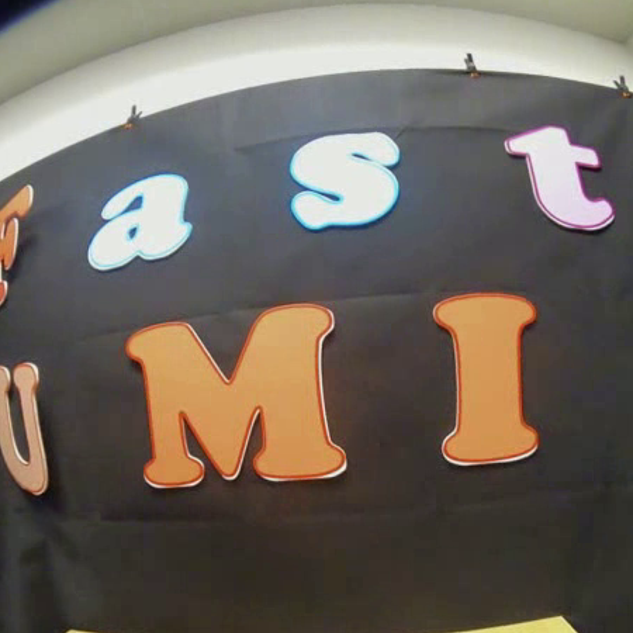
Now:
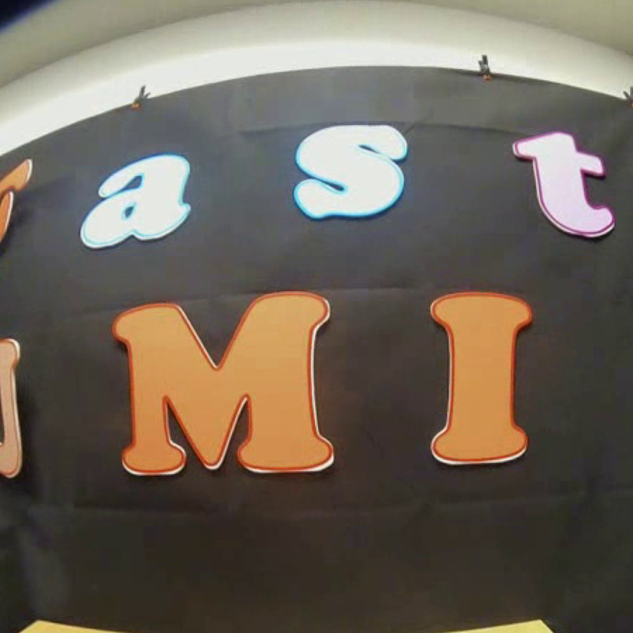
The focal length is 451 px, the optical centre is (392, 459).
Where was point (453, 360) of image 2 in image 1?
[459, 363]
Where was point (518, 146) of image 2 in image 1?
[510, 144]
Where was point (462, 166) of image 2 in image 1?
[456, 168]
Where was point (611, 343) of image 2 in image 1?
[617, 338]
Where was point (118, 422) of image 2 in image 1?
[138, 438]
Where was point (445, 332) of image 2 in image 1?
[449, 335]
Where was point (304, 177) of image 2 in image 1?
[300, 189]
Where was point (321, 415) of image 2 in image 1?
[332, 423]
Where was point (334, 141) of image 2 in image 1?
[326, 151]
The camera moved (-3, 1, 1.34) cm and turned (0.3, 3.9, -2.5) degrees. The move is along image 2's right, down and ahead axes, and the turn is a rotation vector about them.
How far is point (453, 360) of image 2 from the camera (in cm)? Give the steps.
Same point in image 1: (459, 363)
Lens distortion: too large to triangulate
Depth ≈ 67.5 cm
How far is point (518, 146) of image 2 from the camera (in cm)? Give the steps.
Same point in image 1: (510, 144)
Lens distortion: too large to triangulate
Depth ≈ 59.9 cm
